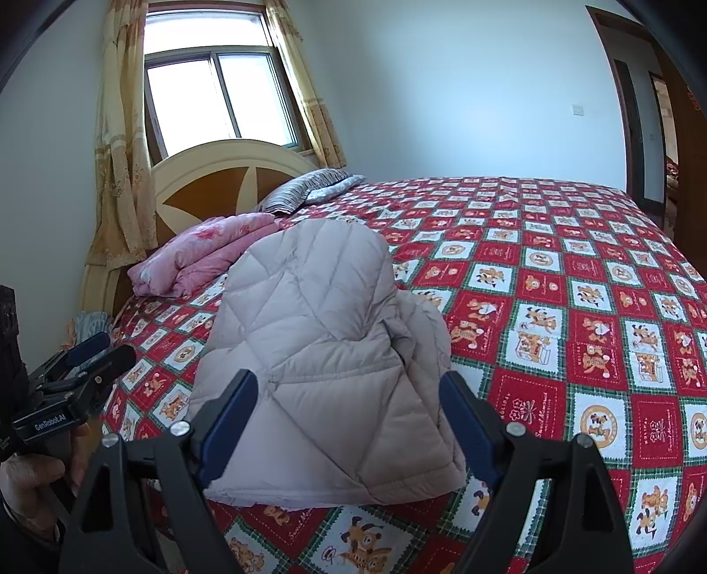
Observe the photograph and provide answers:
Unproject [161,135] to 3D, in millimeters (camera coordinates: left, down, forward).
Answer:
(1046, -946, 1063)

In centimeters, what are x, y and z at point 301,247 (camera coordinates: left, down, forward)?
(5.0, -6.2, 30.4)

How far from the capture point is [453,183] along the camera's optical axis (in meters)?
1.165

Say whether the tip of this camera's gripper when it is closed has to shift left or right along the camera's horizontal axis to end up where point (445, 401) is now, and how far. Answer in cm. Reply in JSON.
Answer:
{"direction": "right", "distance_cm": 4.1}

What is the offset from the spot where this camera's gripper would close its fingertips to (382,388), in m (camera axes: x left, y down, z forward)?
(-0.025, 0.023, 0.048)

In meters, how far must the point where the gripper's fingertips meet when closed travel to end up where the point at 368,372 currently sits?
0.065

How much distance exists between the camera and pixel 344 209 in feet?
3.715

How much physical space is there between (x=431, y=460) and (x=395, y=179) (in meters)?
2.569

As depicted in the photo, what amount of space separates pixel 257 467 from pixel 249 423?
0.111 feet

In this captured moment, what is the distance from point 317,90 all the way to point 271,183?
892mm

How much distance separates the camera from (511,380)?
0.262 m

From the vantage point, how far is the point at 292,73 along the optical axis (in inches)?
58.26

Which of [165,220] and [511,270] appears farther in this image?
[165,220]

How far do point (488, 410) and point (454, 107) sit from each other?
2425 millimetres

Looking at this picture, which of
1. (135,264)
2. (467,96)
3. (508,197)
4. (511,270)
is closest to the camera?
(511,270)

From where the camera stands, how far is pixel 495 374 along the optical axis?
27.8 centimetres

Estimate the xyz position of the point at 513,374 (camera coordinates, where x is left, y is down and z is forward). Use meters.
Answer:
(-0.199, 0.087, 0.268)

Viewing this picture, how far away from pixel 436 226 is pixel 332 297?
0.571m

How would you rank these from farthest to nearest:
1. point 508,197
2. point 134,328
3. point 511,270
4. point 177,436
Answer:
point 508,197 → point 134,328 → point 511,270 → point 177,436

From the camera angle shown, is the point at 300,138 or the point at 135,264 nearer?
the point at 135,264

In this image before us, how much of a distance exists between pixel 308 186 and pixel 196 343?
1.203 meters

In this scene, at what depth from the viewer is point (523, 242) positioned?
49.6cm

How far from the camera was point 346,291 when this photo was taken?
256 millimetres

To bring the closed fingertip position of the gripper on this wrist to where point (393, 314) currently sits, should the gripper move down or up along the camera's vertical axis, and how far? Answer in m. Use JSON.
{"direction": "up", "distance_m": 0.024}

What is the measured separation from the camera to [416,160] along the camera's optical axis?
2.133m

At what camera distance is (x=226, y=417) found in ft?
0.269
